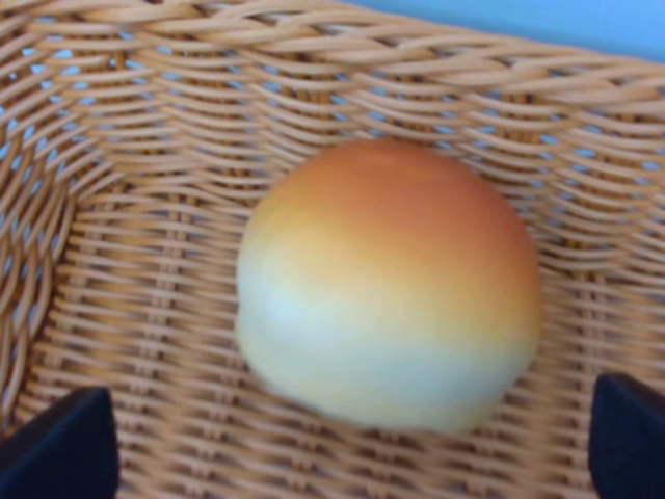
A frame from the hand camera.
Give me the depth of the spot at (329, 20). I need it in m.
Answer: Approx. 0.170 meters.
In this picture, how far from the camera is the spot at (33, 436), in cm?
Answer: Approx. 9.7 centimeters.
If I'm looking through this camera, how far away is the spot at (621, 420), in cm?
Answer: Approx. 10.6 centimeters.
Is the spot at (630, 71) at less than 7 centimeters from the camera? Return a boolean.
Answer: False
